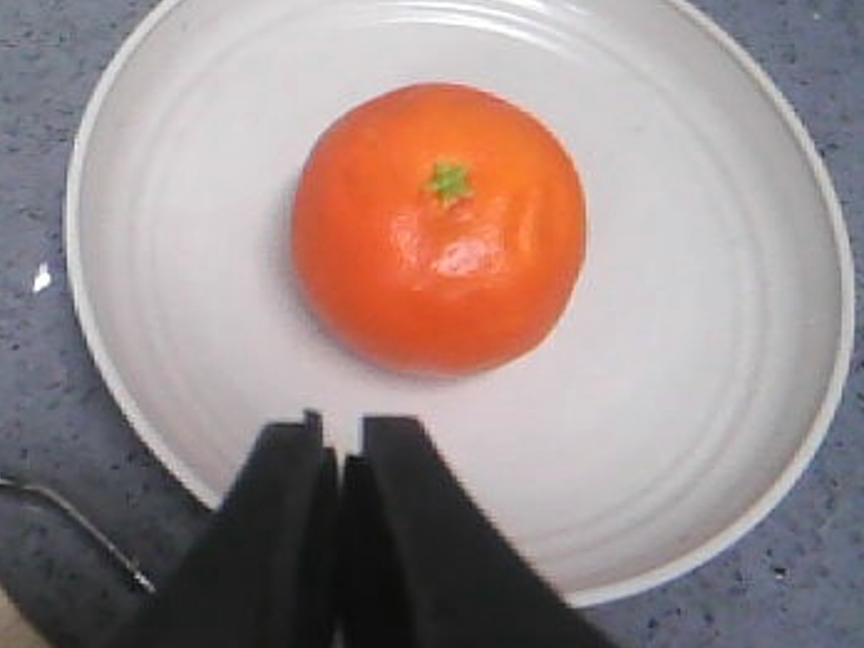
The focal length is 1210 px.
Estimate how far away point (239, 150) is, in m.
0.337
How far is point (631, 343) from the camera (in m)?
0.325
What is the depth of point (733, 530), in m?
0.274
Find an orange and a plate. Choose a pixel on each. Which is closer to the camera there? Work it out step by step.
Orange: at (440, 202), depth ≈ 27.2 cm
Plate: at (644, 438), depth ≈ 31.0 cm
Depths: 27.2 < 31.0
Answer: orange
